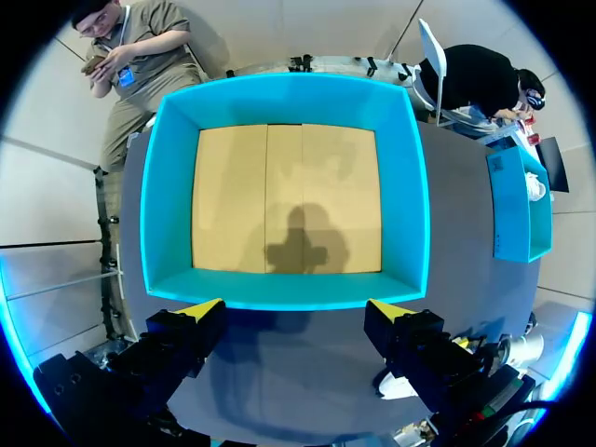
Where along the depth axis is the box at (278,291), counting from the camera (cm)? 24.9
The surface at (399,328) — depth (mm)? 66
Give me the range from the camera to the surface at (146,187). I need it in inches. 8.0
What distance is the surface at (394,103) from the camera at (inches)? 9.3
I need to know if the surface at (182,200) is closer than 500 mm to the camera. yes
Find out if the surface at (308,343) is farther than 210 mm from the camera yes
